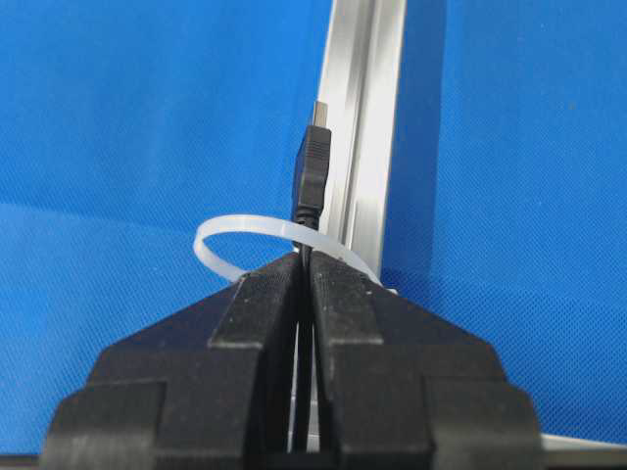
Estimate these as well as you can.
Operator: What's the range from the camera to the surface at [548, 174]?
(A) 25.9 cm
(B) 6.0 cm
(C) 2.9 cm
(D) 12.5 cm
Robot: (A) 25.9 cm
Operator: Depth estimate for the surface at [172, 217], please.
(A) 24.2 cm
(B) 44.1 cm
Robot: (A) 24.2 cm
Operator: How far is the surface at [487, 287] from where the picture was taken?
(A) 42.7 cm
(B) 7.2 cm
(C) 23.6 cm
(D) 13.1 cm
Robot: (C) 23.6 cm
